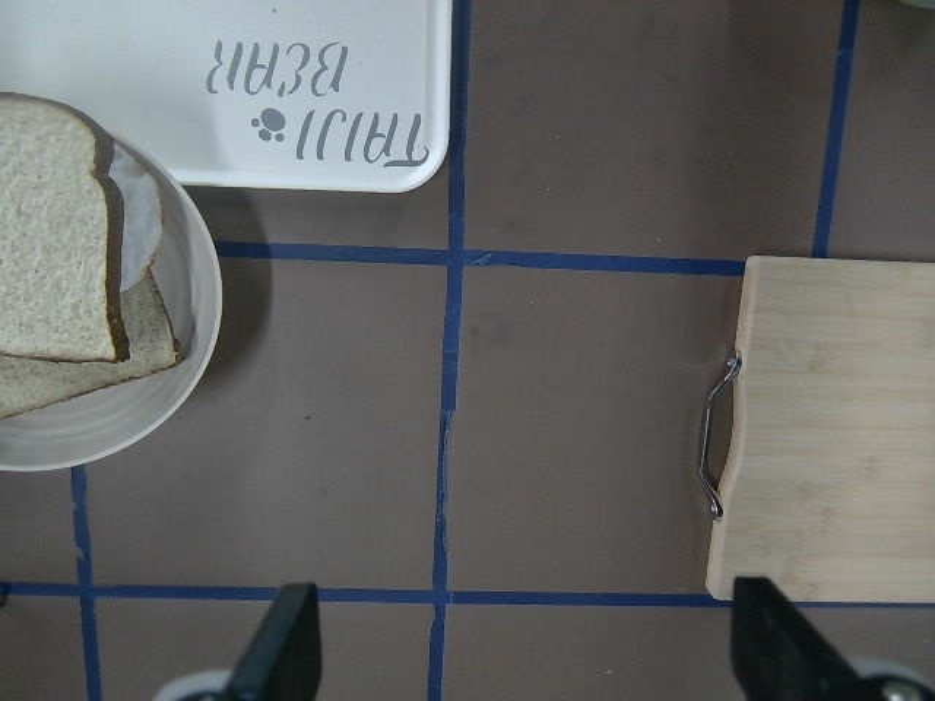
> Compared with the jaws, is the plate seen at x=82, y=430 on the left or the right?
left
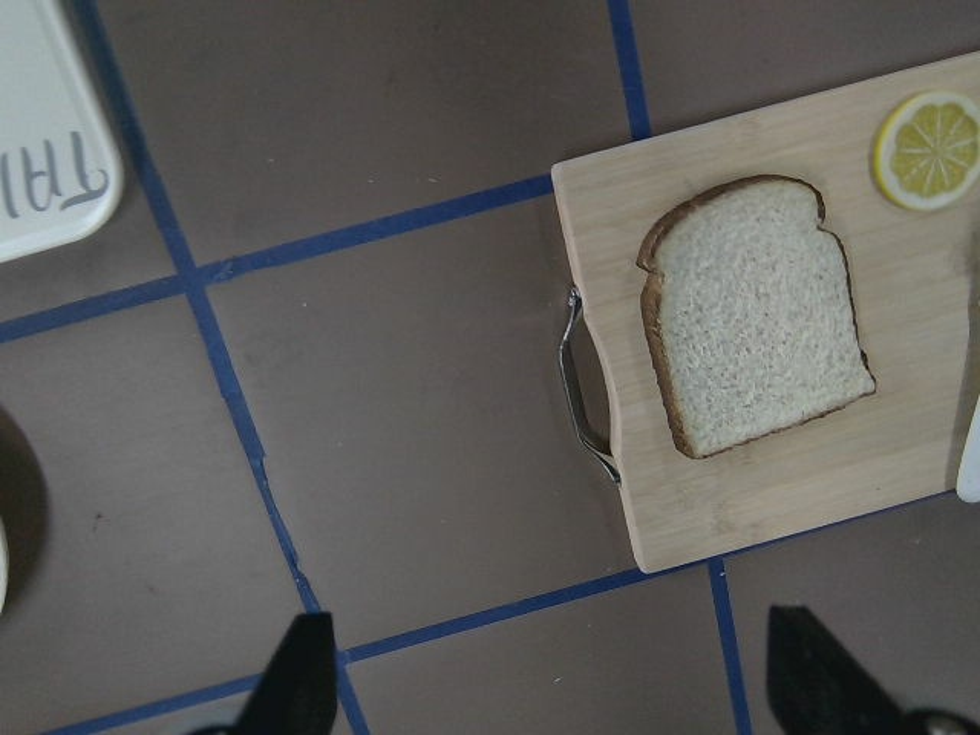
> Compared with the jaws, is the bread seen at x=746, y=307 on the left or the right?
right
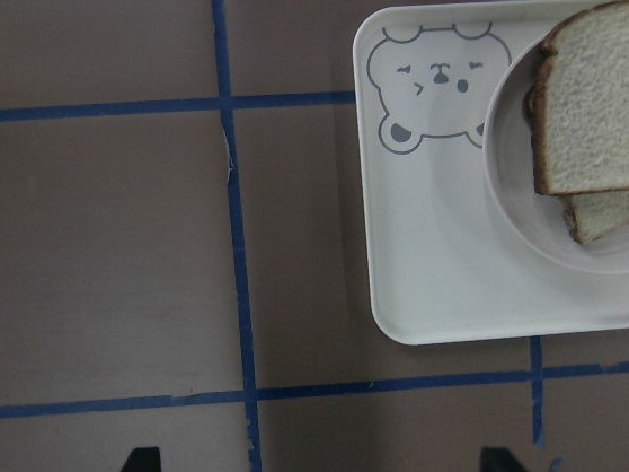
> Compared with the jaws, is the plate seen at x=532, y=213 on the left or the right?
right
